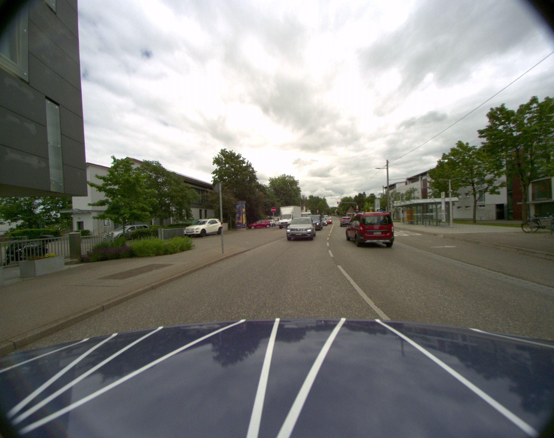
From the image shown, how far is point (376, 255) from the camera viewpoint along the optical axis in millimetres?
8306

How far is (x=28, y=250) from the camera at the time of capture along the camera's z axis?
336 inches

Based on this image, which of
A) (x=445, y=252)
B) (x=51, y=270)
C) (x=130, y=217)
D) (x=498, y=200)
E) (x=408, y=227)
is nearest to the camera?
(x=51, y=270)

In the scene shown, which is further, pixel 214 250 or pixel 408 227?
pixel 408 227

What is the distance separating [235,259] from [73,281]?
4864 millimetres

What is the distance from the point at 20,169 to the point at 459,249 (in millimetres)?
16300

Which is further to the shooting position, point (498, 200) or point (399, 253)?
point (498, 200)

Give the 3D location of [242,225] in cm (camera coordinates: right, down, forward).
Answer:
(-506, 62, 2745)

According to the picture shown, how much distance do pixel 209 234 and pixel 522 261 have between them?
778 inches

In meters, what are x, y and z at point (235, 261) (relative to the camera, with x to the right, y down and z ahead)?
(-1.69, 1.59, 7.72)

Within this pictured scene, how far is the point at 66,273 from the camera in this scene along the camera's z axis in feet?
22.9

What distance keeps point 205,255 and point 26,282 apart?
5368mm

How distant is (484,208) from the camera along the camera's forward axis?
30519 mm

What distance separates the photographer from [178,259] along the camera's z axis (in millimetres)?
8315

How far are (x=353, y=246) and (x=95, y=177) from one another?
1396 cm

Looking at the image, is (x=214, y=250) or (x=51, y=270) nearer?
(x=51, y=270)

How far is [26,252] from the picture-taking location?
847 centimetres

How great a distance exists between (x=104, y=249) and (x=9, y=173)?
4519 millimetres

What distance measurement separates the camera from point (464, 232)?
12.7m

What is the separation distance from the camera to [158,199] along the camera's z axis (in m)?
20.9

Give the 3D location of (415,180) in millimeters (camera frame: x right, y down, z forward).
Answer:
(34615, -10191, 49038)

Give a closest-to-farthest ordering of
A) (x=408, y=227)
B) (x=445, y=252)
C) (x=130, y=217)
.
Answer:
(x=445, y=252), (x=130, y=217), (x=408, y=227)

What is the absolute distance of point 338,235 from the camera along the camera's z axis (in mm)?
16433
